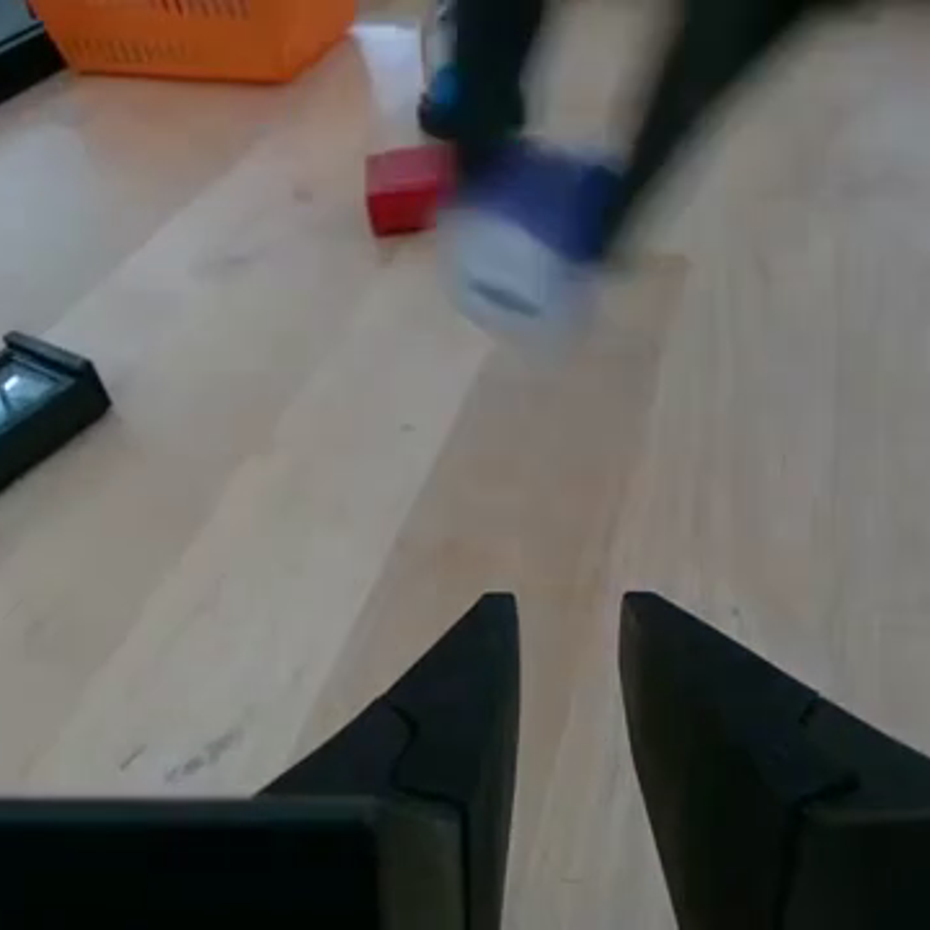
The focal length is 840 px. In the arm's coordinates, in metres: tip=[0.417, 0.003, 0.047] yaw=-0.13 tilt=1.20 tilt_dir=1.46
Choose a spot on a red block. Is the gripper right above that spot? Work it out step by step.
Red block: pixel (406, 171)
Spot straight below the gripper: (555, 803)
Offset right in the image ≈ -0.039 m
Offset up in the image ≈ 0.215 m
Image right, in the arm's axes = (cos(yaw), sin(yaw)) = (cos(-0.13), sin(-0.13)) = (0.992, -0.130)
Image up, in the arm's axes = (-sin(yaw), cos(yaw)) = (0.130, 0.992)
Move = offset right · image right + offset up · image up = -0.039 · (0.992, -0.130) + 0.215 · (0.130, 0.992) = (-0.011, 0.218) m
Target = tip + move = (0.417, 0.003) + (-0.011, 0.218) = (0.406, 0.221) m
Length of the move = √((-0.011)² + 0.218²) = 0.218 m
Lined up (within 0.02 m)? 0.218 ≥ 0.02, so no
